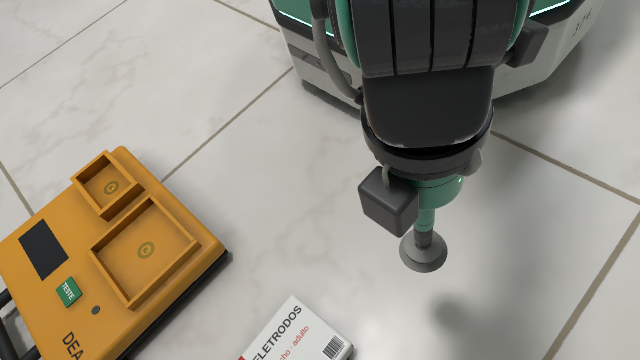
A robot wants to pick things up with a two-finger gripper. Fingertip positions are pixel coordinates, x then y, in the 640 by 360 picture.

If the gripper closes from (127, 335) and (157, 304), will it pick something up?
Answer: No

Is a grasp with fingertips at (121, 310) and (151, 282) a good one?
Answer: No

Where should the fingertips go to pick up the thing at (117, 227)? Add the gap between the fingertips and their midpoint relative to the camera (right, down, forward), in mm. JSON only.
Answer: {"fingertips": [[99, 283], [120, 267]], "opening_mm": 34, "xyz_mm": [-290, 132, 556]}

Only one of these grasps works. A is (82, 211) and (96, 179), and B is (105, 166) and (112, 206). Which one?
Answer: A

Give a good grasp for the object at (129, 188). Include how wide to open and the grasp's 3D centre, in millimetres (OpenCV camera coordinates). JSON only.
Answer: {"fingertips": [[85, 205], [131, 166]], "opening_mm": 90, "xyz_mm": [-339, 9, 646]}

